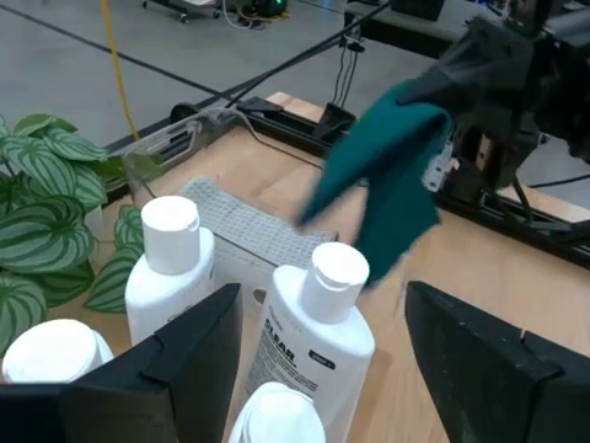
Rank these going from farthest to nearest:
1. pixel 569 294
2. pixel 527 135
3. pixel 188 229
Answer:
pixel 569 294 > pixel 527 135 > pixel 188 229

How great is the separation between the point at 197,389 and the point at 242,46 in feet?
13.281

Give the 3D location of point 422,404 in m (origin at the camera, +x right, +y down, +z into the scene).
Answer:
(0.108, 0.156, 0.338)

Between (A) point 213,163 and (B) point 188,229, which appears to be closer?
(B) point 188,229

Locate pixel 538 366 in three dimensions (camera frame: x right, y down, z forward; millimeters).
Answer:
(38, 22, 62)

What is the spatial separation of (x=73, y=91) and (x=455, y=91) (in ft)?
9.112

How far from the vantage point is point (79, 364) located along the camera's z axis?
0.121 meters

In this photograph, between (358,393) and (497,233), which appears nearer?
(358,393)

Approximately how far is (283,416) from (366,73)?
3923 mm

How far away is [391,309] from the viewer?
1.368 feet

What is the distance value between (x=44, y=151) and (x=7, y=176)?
0.030 m

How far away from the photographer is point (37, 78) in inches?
99.00

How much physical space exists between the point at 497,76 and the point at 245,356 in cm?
28.2

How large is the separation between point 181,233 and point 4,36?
375.1 cm

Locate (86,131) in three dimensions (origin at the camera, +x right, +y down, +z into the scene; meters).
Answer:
(-1.148, -0.497, 2.155)

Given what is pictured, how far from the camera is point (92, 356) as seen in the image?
12.5cm

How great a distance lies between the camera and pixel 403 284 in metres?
0.449

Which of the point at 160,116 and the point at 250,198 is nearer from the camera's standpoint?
the point at 250,198

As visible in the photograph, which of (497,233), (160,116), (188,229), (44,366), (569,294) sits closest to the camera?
(44,366)

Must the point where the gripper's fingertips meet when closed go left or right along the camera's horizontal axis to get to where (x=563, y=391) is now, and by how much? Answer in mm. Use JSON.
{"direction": "right", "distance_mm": 30}

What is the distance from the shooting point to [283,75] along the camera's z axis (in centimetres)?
331.7

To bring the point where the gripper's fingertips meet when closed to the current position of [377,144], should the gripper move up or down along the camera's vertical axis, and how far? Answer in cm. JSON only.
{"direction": "up", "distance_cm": 6.5}

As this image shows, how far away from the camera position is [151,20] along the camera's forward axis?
3860 millimetres

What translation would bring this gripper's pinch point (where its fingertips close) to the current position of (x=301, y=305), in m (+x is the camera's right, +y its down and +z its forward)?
(-0.004, 0.020, 0.080)

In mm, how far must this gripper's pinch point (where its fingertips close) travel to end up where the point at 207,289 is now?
121

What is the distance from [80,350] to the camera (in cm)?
12.5

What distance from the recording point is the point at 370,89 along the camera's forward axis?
3434mm
